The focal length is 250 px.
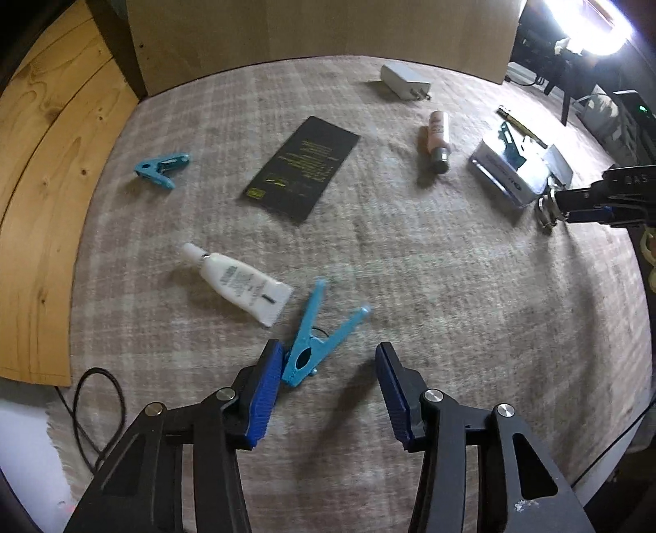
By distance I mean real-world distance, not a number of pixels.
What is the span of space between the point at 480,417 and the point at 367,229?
4.55 inches

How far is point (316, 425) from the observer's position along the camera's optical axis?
0.368 ft

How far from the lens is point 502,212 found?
0.522 ft

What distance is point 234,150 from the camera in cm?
16.5

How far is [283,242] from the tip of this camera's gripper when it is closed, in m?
0.062

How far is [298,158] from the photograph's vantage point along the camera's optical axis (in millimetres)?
163

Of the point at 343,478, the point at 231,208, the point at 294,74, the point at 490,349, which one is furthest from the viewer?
the point at 294,74

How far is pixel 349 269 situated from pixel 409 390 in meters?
0.076

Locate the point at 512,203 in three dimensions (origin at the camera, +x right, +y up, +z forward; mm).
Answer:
(153, 63, 163)

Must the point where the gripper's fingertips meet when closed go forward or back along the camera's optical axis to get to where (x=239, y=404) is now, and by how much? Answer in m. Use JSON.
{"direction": "back", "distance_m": 0.058}

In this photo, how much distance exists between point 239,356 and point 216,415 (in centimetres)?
5.8

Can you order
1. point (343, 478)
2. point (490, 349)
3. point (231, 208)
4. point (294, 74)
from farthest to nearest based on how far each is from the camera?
point (294, 74), point (231, 208), point (490, 349), point (343, 478)

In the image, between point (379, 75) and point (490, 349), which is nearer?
point (490, 349)

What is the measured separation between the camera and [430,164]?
16.8 cm

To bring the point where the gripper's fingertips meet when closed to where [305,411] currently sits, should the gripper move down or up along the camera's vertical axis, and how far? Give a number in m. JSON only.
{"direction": "down", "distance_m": 0.032}

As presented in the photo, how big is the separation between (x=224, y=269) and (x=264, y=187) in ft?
0.205

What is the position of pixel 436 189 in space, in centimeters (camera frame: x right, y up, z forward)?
(7.6, 6.4, 16.0)

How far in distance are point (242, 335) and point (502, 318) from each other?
0.515ft

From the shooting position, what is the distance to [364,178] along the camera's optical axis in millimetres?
159

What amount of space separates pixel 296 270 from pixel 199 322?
0.063 m

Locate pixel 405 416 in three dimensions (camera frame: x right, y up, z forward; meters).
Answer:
(0.024, -0.043, 0.068)

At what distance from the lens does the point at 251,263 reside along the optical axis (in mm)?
137

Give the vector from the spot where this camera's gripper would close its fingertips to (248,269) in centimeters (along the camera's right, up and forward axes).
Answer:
(-4.4, 4.0, 0.1)

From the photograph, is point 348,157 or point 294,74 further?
point 294,74

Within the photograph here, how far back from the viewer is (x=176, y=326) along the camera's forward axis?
0.405ft

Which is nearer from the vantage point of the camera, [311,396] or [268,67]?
[311,396]

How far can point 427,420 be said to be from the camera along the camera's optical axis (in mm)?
68
